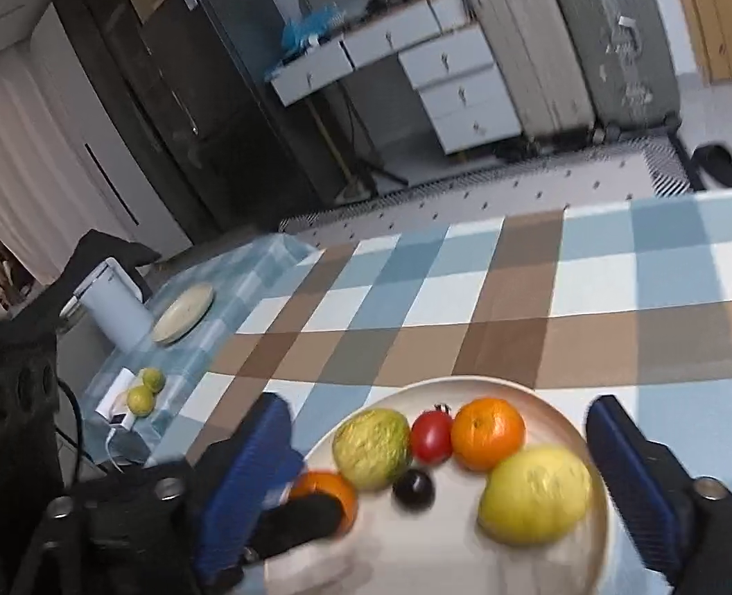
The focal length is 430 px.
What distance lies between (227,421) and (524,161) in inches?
73.20

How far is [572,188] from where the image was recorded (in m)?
1.490

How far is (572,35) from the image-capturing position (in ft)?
4.648

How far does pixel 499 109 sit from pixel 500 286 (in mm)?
1731

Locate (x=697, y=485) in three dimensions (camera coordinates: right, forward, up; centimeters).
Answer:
(6.8, 6.3, -4.1)

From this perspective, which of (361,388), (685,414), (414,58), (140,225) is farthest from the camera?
(140,225)

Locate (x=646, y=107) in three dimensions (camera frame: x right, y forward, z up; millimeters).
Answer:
(1196, 1434, 850)

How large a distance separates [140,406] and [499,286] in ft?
2.589

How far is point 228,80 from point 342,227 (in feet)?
3.709

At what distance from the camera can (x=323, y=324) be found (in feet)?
1.731

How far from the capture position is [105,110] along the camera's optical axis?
2.843 meters

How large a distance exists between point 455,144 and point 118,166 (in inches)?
116.69

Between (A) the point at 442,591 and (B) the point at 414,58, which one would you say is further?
(B) the point at 414,58

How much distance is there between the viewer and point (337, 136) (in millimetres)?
2571

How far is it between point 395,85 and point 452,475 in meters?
2.410

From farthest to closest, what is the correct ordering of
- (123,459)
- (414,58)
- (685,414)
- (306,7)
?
(306,7), (414,58), (123,459), (685,414)

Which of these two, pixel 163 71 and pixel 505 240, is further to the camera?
pixel 163 71

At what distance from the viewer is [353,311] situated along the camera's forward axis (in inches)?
20.21

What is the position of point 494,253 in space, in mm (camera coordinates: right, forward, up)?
(142, 456, 49)

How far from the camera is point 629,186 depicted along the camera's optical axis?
1310mm

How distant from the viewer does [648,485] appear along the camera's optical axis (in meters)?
0.070

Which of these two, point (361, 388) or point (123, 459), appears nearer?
point (361, 388)

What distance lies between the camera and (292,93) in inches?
85.41
